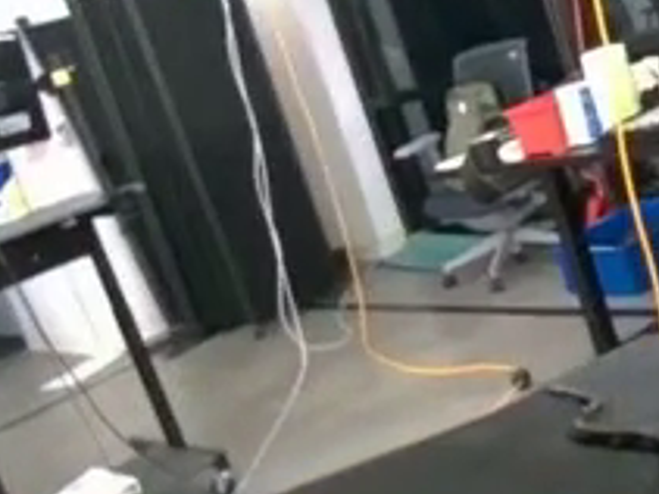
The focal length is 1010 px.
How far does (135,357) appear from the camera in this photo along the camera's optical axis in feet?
12.777

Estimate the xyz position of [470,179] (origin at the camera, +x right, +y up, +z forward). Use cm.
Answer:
(41.8, 19.9, 300.0)

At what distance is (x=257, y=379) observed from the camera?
4711 millimetres

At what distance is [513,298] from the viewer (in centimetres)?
445.7

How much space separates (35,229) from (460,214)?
2.580 meters

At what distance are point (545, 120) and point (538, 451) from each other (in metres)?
2.686

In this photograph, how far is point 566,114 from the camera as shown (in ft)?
8.523

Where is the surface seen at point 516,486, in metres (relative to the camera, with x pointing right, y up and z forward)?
(0.011, -0.014, 0.060)

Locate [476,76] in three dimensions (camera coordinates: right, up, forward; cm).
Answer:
(74.0, 86.2, 509.4)

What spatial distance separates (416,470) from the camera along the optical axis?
0.202ft

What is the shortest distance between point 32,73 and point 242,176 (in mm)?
1810

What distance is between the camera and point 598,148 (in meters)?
2.484

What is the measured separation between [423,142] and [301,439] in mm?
2181

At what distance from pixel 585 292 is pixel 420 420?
2.390 ft

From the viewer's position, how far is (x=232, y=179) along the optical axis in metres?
5.352

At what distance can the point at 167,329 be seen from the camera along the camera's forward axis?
5.423 metres

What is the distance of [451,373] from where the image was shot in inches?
150.85

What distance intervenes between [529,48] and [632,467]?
499.9 cm
